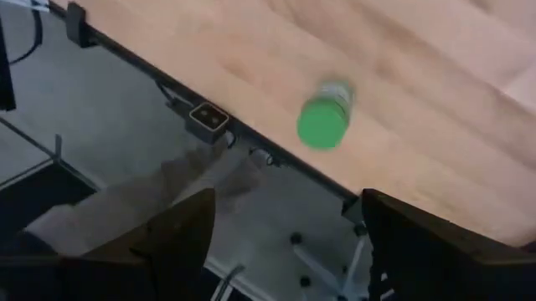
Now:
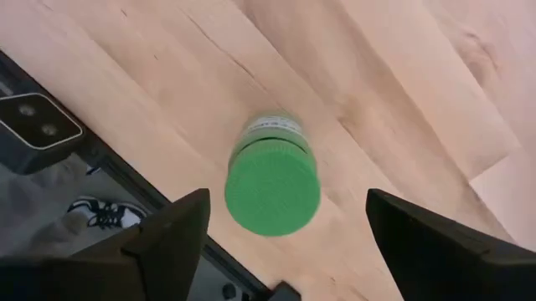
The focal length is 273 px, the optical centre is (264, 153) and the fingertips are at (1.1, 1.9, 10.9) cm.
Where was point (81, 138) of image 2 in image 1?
[228, 121]
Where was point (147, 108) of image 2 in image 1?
[257, 95]
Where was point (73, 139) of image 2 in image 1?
[225, 122]
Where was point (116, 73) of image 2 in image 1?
[237, 81]
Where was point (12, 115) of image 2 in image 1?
[199, 116]
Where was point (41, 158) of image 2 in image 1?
[215, 135]
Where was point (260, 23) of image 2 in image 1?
[307, 27]
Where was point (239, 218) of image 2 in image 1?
[305, 141]
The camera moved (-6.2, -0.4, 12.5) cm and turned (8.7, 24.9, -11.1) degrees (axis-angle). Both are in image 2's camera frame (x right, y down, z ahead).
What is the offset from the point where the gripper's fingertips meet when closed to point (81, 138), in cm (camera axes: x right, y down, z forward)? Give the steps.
Match in image 1: (228, 121)
Lens distortion: small, but there's too little parallax to triangulate reliably
Depth ~ 20.3 cm
Right of the camera ~ -13.8 cm
Down from the camera ~ -1.1 cm
Offset = (right, down, depth) - fingertips = (-13.8, -1.1, 20.3) - (1.1, 1.9, 10.9) = (-14.9, -3.0, 9.4) cm
Between the fingers? no
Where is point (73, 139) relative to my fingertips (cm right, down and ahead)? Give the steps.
Match in image 1: (225, 122)
Lens distortion: small, but there's too little parallax to triangulate reliably
Depth ~ 19.5 cm
Right of the camera ~ -13.8 cm
Down from the camera ~ -1.0 cm
Offset = (right, down, depth) - fingertips = (-13.8, -1.0, 19.5) - (1.1, 1.9, 10.9) = (-14.9, -2.9, 8.6) cm
Between the fingers? no
